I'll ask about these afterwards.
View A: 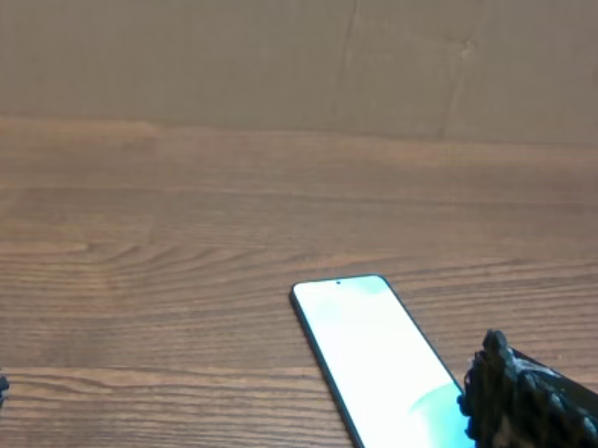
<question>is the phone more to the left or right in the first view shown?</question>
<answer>right</answer>
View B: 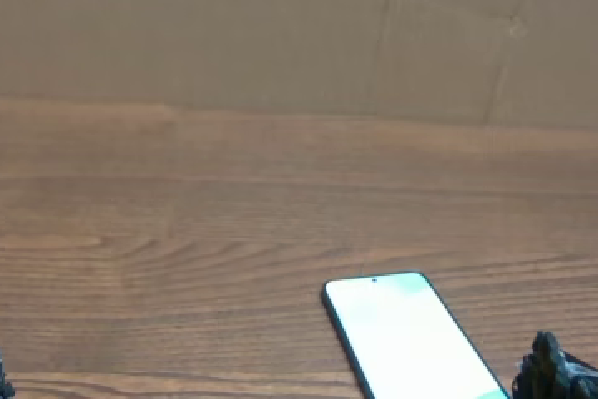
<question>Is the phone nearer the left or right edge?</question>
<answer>right</answer>
